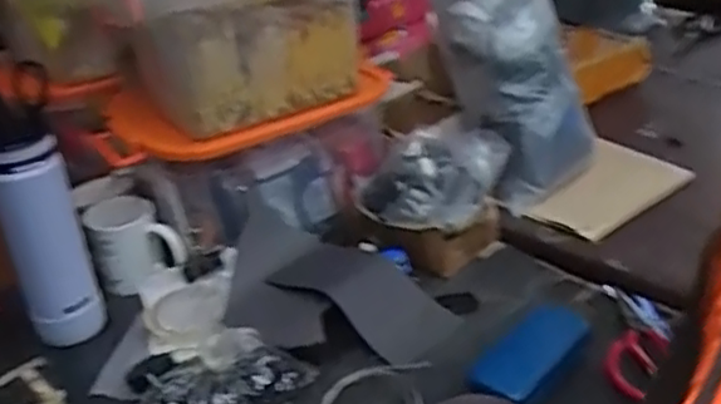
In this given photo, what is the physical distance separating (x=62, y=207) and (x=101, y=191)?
7.16 inches

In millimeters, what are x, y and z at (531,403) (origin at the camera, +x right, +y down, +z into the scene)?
(155, 182, 689)

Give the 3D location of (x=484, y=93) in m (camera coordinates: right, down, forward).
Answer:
(0.169, -0.149, 1.044)

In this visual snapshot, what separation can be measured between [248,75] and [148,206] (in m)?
0.21

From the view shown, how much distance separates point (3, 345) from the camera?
2.836 ft

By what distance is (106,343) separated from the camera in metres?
0.87

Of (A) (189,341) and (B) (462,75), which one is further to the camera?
(B) (462,75)

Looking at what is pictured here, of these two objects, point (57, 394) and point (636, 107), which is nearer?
point (57, 394)

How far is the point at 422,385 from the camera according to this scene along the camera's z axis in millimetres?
722

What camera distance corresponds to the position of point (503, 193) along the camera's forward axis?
1002 millimetres

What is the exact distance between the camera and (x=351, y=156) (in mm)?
1014

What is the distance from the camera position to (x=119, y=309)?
0.93m

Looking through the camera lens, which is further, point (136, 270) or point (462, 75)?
point (462, 75)

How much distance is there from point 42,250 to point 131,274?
0.10 meters

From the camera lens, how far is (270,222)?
92.3cm

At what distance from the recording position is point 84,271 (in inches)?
36.67

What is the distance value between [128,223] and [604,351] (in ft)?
1.80

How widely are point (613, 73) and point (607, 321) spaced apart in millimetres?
570

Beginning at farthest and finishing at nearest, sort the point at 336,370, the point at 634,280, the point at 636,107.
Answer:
1. the point at 636,107
2. the point at 634,280
3. the point at 336,370

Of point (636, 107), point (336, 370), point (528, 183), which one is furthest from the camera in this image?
point (636, 107)

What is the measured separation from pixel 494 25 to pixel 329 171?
0.30 m

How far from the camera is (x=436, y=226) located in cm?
88.4

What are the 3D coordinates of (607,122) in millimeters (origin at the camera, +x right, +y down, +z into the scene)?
(367, -119, 1134)
